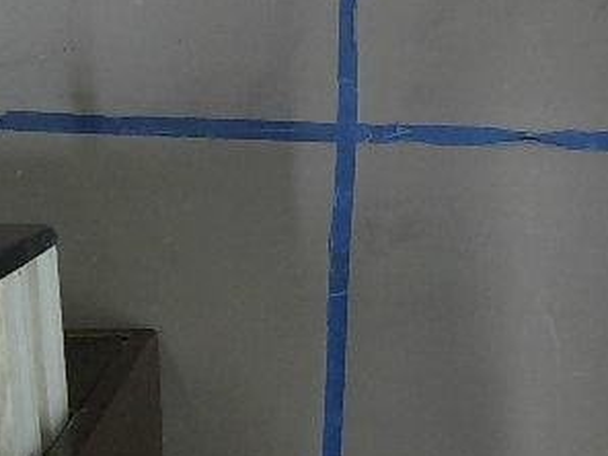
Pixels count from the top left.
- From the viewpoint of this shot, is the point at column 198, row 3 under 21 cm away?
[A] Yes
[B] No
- B
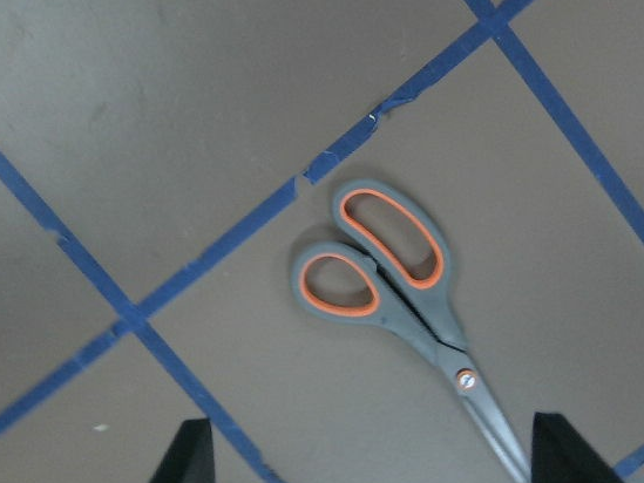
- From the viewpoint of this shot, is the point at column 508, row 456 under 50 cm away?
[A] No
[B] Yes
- B
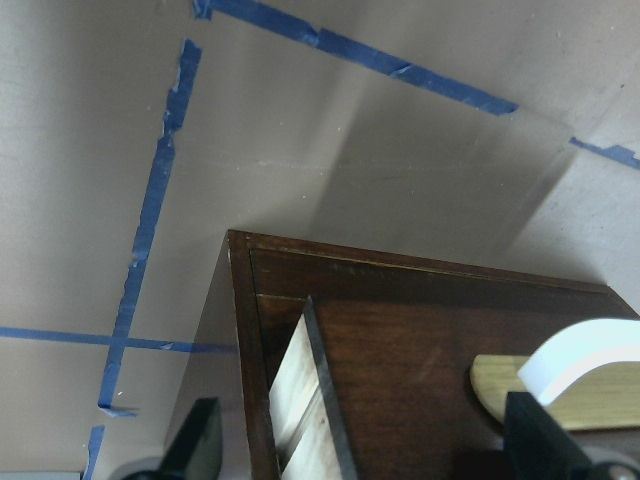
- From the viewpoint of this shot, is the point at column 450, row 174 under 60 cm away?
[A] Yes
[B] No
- A
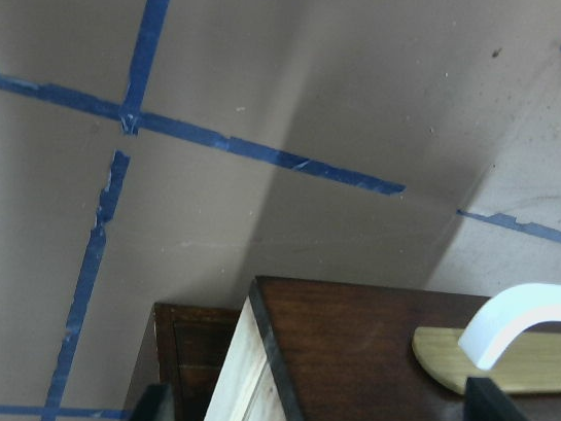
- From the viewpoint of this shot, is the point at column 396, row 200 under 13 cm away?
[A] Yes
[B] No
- B
